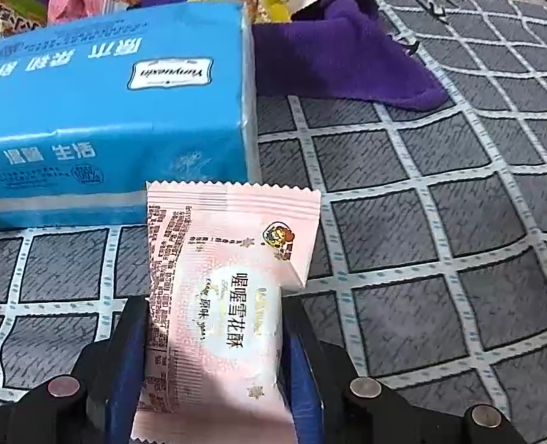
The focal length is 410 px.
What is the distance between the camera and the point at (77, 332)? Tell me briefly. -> That's 5.2 in.
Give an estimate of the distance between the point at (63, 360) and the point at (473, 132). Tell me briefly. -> Best guess: 7.9 in.
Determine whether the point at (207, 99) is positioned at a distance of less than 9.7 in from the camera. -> Yes.
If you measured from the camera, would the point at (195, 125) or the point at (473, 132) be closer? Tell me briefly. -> Going with the point at (195, 125).
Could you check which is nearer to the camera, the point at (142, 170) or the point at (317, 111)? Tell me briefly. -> The point at (142, 170) is closest.
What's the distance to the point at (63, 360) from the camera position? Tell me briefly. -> 4.9 in from the camera.
